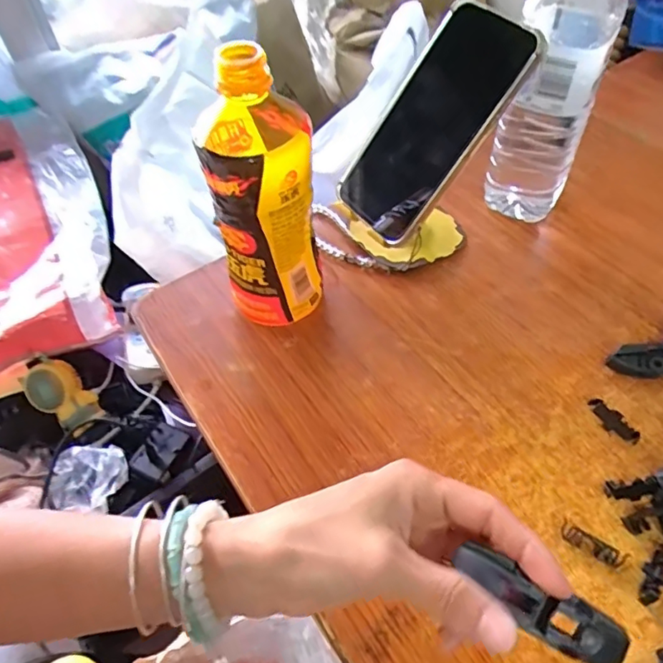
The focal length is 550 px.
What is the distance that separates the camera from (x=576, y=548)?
1.018 feet

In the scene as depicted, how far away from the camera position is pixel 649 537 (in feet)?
1.019

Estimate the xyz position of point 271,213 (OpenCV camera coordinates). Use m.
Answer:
(-0.036, -0.072, 0.334)

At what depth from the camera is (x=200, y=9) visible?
96.9 cm

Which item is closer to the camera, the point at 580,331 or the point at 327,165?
the point at 580,331

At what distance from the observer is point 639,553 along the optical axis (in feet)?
1.008

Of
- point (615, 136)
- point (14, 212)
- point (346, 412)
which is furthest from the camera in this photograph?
point (14, 212)

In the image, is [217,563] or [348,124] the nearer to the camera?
[217,563]

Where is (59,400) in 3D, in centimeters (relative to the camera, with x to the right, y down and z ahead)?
(-36.7, 9.3, 74.1)

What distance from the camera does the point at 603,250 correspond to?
45.9 cm

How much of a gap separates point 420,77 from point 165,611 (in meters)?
0.390

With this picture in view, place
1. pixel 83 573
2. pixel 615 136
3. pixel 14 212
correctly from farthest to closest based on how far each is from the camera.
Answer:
pixel 14 212
pixel 615 136
pixel 83 573

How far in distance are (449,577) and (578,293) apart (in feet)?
0.958

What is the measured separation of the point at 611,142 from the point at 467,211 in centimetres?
17.6

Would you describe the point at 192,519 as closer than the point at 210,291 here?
Yes

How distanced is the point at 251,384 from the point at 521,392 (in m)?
0.189

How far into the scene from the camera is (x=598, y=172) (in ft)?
1.694

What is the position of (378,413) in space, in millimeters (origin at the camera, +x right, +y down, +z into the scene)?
(32, 56, 374)

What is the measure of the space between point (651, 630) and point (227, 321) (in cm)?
32.9

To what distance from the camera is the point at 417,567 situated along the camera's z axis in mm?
212

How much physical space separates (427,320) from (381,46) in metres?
0.420

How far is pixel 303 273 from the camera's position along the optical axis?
0.394 metres

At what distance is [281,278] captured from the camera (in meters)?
0.381
